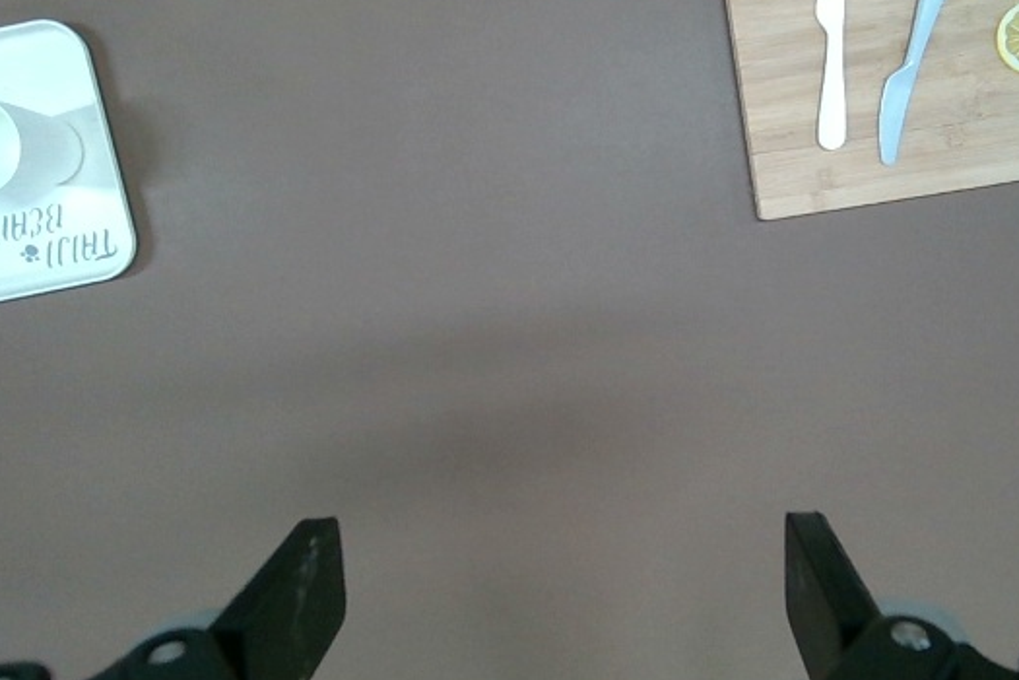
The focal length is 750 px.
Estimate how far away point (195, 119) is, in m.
0.633
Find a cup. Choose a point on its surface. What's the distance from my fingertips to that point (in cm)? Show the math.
Where the fingertips would meet: at (564, 527), depth ≈ 16.4 cm
Cup: at (33, 148), depth ≈ 61.7 cm
Forward = object depth - fingertip depth = 61.7 - 16.4 = 45.3 cm
Right of the fingertips ≈ -47.1 cm
Down from the fingertips ≈ -14.7 cm
Straight-line distance = sqrt(forward^2 + right^2 + down^2) = sqrt(45.3^2 + (-47.1)^2 + (-14.7)^2) = 67.0 cm
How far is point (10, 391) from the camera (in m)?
0.655
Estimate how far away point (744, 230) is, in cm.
63.6
